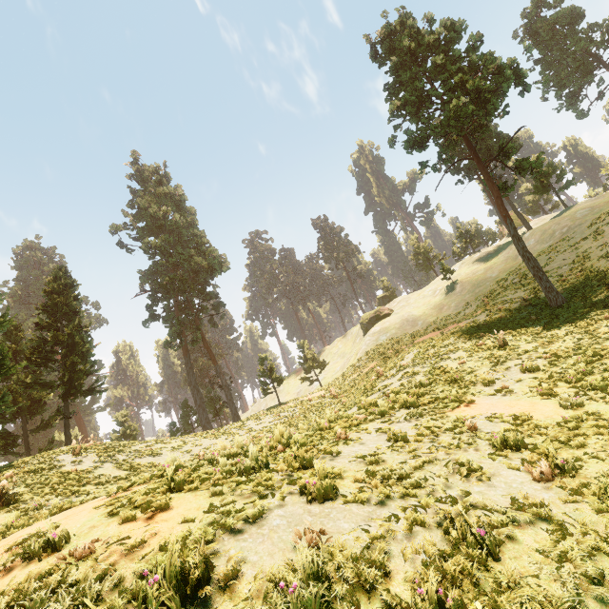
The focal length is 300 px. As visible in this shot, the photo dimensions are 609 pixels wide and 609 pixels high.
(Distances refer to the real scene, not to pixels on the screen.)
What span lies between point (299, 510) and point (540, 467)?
167 inches

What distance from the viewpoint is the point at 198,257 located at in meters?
42.8

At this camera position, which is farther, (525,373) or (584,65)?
(584,65)

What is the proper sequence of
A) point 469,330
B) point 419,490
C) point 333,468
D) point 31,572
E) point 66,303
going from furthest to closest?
1. point 66,303
2. point 469,330
3. point 333,468
4. point 419,490
5. point 31,572

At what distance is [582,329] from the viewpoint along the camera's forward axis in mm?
13031

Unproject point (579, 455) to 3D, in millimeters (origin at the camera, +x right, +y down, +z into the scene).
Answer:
(5290, 2896, 5848)

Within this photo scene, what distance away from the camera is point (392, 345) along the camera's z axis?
34.2 metres

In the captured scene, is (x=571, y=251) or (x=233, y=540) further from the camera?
(x=571, y=251)

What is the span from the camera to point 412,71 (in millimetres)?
20797

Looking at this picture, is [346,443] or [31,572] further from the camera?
[346,443]

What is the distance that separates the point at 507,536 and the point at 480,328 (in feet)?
58.0

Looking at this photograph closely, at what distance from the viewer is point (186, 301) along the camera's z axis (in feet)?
136

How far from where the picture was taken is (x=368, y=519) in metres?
4.39

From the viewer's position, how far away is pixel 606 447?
19.7ft

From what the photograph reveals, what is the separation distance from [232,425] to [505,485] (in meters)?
23.6

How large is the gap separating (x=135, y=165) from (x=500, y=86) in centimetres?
4705

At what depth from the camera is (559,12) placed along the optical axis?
4331 centimetres

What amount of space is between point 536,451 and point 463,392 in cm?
475

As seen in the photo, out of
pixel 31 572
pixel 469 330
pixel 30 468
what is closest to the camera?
pixel 31 572

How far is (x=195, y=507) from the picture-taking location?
495 centimetres

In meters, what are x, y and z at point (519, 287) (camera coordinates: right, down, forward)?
(18.49, -1.43, 26.23)

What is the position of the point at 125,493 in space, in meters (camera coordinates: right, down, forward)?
(-3.70, 3.90, 6.29)

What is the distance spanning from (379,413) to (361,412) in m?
1.66
